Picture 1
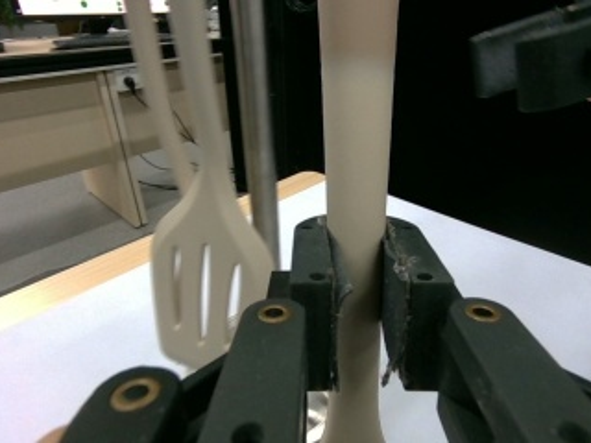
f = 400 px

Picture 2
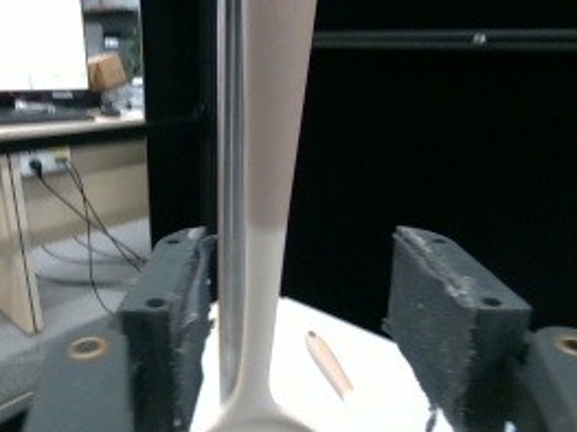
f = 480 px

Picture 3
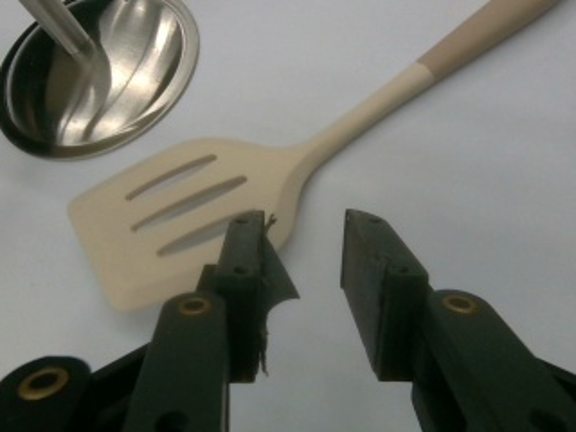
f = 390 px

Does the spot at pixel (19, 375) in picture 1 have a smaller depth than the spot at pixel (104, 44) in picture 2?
yep
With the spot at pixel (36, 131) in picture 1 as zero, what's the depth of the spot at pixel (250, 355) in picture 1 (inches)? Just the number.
-52.9
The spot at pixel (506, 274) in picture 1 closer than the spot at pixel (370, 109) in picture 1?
nope
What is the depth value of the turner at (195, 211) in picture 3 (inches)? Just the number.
7.1
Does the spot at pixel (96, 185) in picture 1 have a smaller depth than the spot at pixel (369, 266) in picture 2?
nope
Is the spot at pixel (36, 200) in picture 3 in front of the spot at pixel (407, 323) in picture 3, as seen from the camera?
nope
